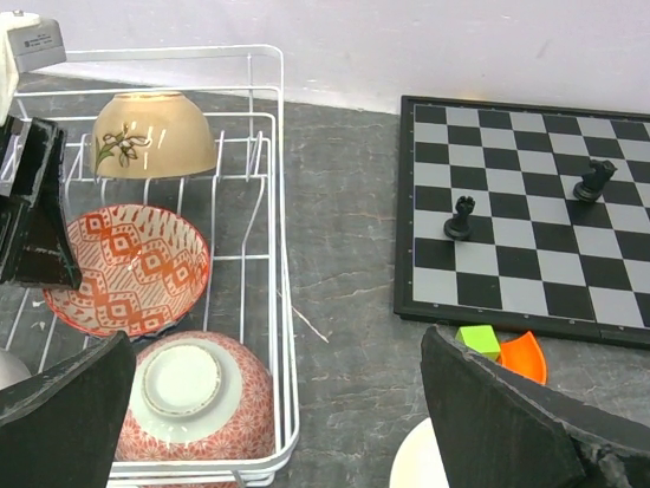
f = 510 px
The beige bowl at 153,141 lands on which side, right or left, if the image is flipped side-to-side?
A. right
B. left
Answer:
A
Which direction of camera yaw, left or right, would bring the pink-red patterned bowl at 201,395 closer to the middle of the image?
A. left
B. right
Answer:
A
